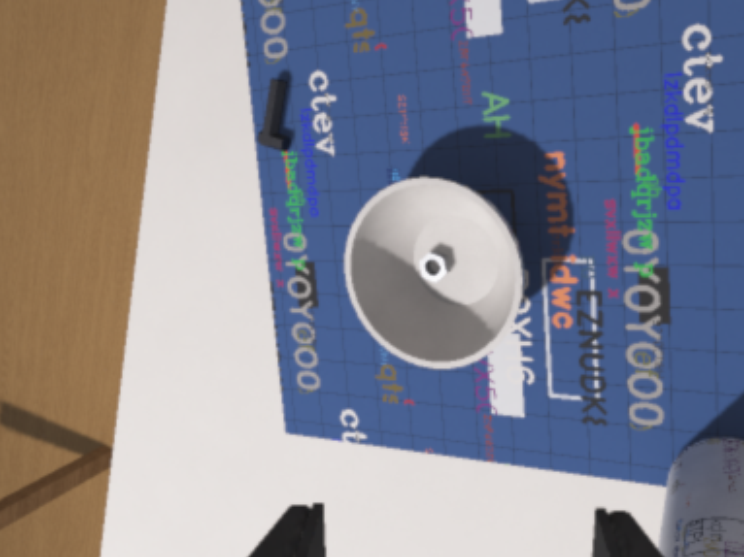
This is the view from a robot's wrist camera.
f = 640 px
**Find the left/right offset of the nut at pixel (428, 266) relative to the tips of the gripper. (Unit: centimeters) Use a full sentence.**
Measured left/right from the fingertips, the nut at pixel (428, 266) sits 1.7 centimeters left.

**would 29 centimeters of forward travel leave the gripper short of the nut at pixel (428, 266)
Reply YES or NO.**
NO

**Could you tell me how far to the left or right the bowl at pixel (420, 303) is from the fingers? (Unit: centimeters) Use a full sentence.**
The side-to-side move that centers the gripper on the bowl at pixel (420, 303) is 2.1 centimeters left.

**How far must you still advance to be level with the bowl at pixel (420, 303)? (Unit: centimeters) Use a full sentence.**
Counting only the direction the gripper points, the bowl at pixel (420, 303) is ahead of the jaw tips by 18.9 centimeters.

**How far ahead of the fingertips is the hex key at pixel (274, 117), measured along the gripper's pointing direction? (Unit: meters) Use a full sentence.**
Measured along the approach axis, the fingertips are short of the hex key at pixel (274, 117) by 0.230 meters.

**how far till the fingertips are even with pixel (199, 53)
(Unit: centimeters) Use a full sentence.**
In the gripper's forward direction, the gap from the tips to pixel (199, 53) measures 26.1 centimeters.

